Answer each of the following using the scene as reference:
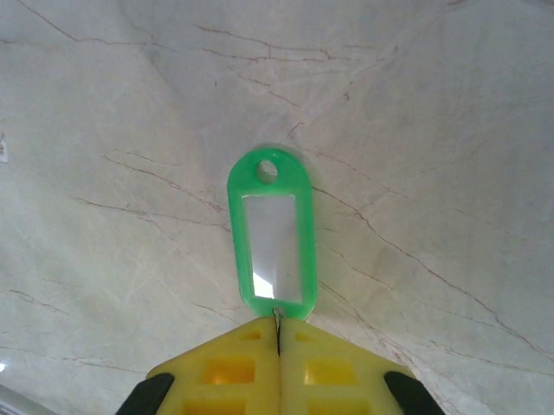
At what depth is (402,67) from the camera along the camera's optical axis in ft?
0.221

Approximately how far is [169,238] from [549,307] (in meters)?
0.102

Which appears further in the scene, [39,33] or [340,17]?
[39,33]

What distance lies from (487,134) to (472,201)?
0.015m

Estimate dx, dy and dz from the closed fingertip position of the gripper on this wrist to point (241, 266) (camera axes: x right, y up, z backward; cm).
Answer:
(-1.1, 1.8, -0.7)

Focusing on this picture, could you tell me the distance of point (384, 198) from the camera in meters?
0.080

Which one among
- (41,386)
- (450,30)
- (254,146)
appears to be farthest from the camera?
(41,386)

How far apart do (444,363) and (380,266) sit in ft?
0.117

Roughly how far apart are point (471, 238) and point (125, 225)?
9.9 centimetres

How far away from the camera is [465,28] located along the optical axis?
0.202 ft

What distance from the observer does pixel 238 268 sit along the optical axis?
101mm

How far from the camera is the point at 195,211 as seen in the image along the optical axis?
0.099 meters

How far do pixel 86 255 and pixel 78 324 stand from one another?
1.71 inches

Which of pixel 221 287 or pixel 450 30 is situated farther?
pixel 221 287

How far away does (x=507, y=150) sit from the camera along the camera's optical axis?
0.222 ft

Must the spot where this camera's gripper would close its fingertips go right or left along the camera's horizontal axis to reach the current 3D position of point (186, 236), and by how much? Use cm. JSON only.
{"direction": "left", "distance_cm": 2.8}

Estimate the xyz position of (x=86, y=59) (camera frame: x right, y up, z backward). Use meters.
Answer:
(-0.049, 0.040, -0.089)

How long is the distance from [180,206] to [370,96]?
6.0 centimetres

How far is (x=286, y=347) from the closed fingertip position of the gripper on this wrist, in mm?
21

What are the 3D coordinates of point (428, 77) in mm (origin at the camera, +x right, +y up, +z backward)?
(31, 26, -66)

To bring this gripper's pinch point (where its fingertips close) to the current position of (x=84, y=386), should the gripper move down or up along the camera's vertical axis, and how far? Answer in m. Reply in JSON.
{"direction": "down", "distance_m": 0.054}

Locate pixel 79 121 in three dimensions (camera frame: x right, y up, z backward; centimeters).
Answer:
(-5.7, 2.6, -9.9)

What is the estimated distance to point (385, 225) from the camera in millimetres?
83

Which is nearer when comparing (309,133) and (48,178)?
(309,133)

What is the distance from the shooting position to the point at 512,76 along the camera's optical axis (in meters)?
0.062

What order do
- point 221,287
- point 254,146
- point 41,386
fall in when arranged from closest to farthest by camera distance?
point 254,146 < point 221,287 < point 41,386

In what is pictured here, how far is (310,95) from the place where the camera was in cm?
7.5
